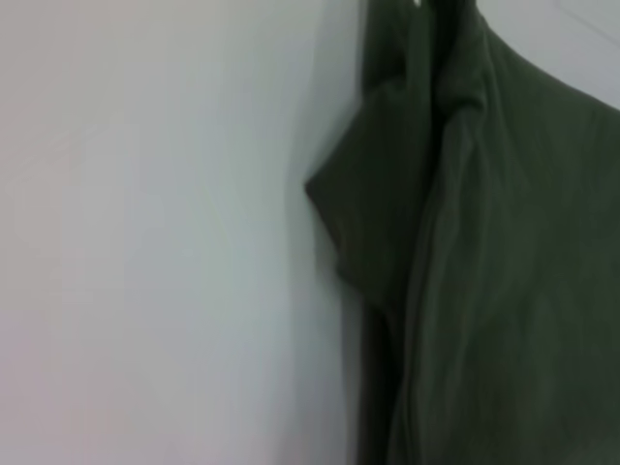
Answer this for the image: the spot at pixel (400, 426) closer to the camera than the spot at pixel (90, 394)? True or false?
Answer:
false
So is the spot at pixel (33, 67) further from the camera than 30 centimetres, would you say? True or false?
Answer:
false
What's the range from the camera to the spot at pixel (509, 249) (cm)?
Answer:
27.1
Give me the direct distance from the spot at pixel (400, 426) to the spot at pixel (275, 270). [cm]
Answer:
7.2
